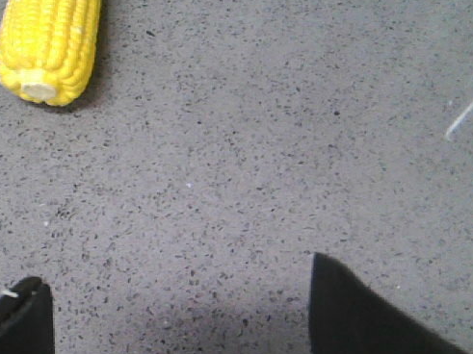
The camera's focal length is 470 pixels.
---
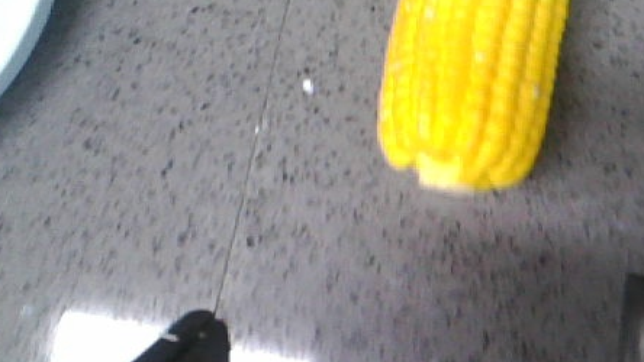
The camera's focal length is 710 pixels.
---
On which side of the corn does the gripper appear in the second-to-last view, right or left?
right
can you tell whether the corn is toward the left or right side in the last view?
right
